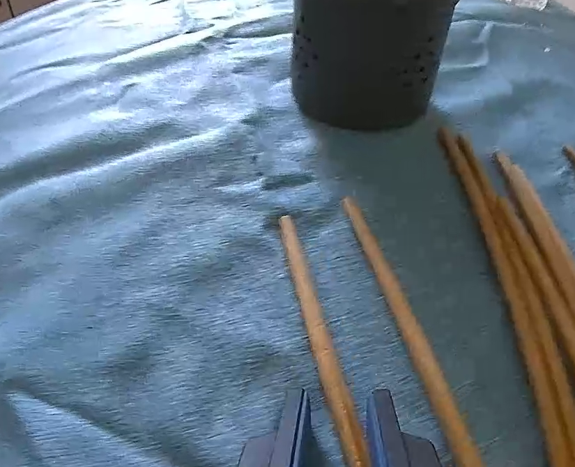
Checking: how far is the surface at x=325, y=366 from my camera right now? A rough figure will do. It's about 0.13 m away.
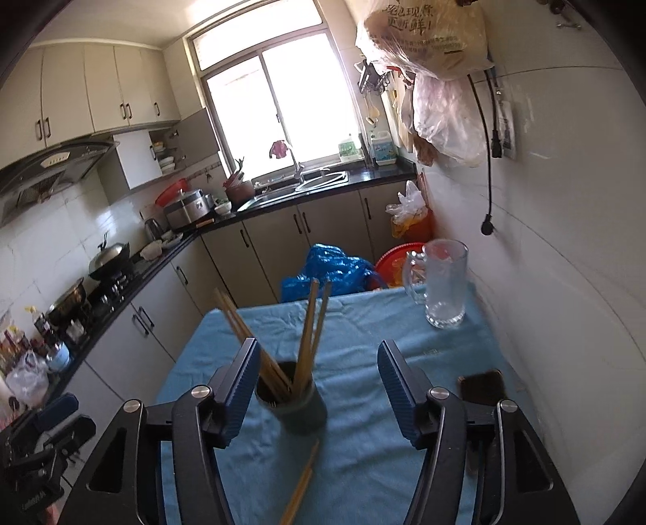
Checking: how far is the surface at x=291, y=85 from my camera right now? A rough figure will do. It's about 1.49 m away.
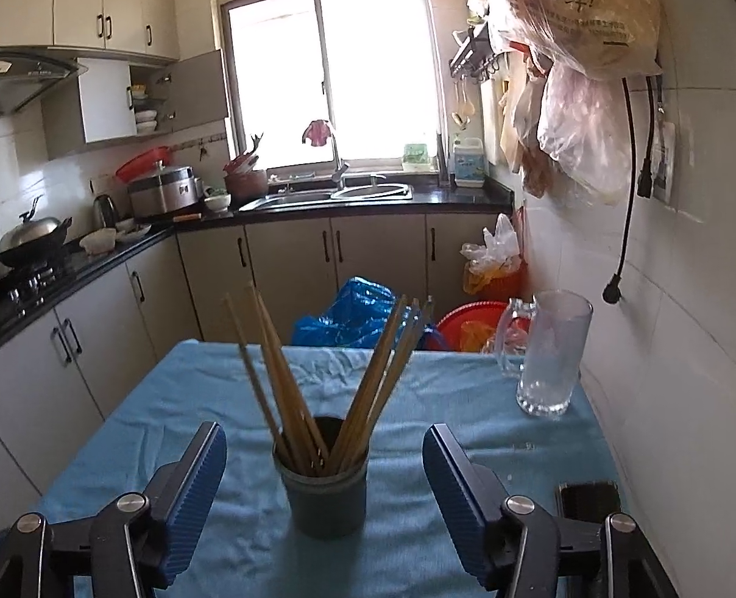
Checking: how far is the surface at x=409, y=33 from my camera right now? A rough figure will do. It's about 1.61 m away.
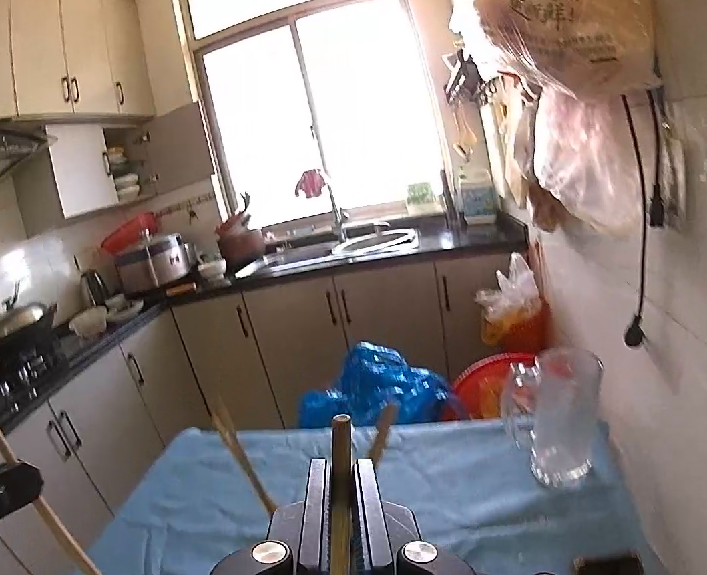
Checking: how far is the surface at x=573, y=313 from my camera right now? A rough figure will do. It's about 0.94 m away.
